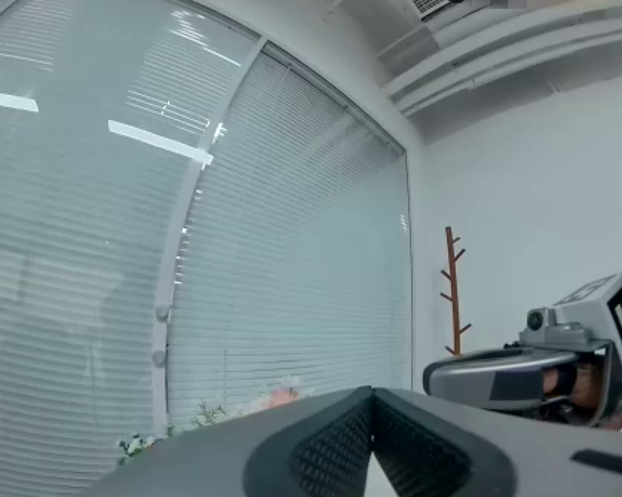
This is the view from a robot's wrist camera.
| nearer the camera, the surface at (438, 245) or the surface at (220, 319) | The surface at (220, 319) |
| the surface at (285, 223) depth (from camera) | 808 mm |
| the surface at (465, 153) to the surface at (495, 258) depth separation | 329 mm |
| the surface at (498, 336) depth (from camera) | 852 mm |
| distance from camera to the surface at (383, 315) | 973 mm |
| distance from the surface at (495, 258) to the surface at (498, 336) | 444 mm |
